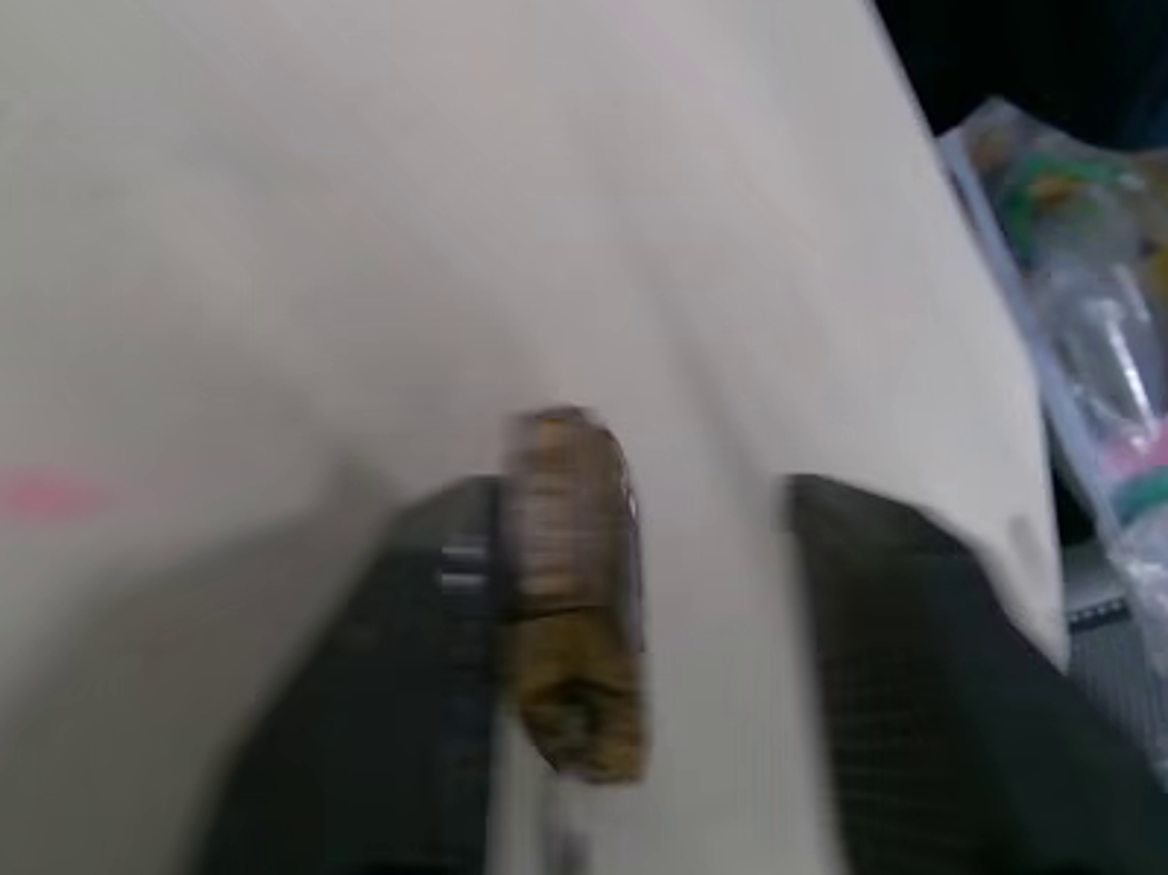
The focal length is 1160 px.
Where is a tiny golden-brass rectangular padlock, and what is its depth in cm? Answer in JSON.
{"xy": [572, 624], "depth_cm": 9.2}
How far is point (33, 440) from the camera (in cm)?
7.5
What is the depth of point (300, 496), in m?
0.092
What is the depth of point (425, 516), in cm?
9.3
